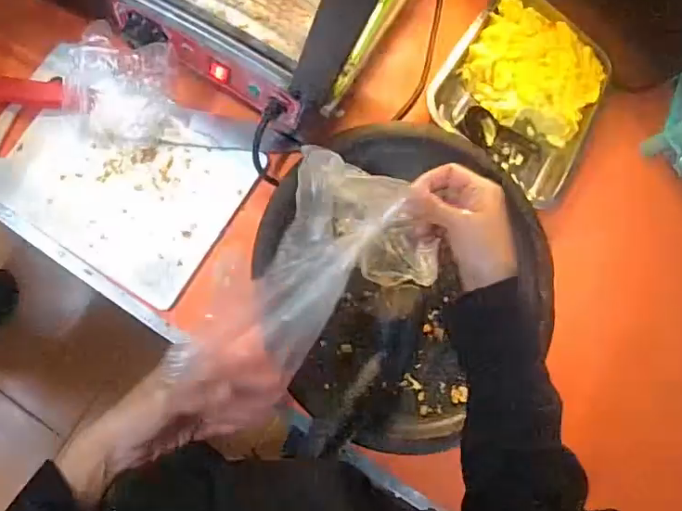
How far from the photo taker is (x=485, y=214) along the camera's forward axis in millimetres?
414

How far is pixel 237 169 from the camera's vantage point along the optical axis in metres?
0.627

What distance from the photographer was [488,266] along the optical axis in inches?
16.15

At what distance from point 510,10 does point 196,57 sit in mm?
456

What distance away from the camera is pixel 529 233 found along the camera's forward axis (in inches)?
25.46

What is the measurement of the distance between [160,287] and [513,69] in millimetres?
532

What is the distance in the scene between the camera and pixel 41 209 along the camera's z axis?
22.01 inches

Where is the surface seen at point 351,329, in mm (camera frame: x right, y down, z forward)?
(12, 77, 606)

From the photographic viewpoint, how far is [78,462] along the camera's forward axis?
377 mm

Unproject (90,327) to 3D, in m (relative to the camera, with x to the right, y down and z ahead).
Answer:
(-0.589, 0.168, 1.250)

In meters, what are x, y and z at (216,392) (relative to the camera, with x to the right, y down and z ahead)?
(-0.094, 0.105, 0.421)

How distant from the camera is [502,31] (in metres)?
0.718

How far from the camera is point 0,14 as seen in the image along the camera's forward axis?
58.8 cm

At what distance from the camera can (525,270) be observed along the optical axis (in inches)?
25.23
